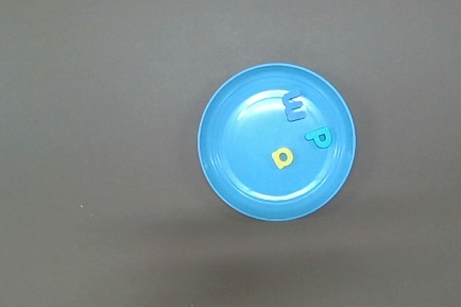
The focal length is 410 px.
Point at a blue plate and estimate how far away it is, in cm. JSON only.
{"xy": [277, 138], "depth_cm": 53.3}
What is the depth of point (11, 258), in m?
0.562
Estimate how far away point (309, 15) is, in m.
0.520
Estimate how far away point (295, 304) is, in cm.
56.7
